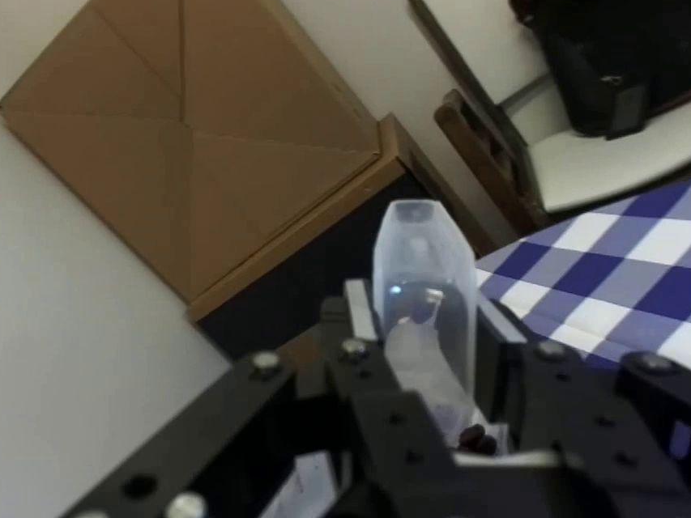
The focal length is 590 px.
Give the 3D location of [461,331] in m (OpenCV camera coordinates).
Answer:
(0.028, 0.017, 0.146)

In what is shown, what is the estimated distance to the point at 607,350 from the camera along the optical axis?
1.353 feet

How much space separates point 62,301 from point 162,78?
459 mm

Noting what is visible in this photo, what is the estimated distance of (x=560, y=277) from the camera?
50.9cm

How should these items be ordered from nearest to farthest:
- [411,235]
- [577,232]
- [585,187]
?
[411,235] → [577,232] → [585,187]

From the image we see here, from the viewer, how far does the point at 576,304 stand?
0.468 metres

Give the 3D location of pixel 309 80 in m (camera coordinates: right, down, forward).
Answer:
(-0.068, -0.338, 1.119)

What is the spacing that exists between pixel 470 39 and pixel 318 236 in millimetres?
632

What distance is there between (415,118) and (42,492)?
44.36 inches

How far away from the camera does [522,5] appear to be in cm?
129.3

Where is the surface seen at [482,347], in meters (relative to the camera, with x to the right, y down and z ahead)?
(0.031, 0.020, 0.140)

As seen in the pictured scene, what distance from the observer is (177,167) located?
3.896 ft

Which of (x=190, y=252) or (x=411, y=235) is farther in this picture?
(x=190, y=252)

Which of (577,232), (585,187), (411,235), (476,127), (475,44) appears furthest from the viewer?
(475,44)

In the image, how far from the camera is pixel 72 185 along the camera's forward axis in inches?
47.20

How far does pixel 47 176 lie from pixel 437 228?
3.883ft

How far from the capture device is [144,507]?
0.273 feet

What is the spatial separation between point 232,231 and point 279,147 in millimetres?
212

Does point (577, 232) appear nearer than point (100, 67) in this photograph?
Yes

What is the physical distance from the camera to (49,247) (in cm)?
104.6

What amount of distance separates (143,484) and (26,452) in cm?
82.7

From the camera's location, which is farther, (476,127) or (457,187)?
(457,187)

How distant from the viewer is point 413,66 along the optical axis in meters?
1.439
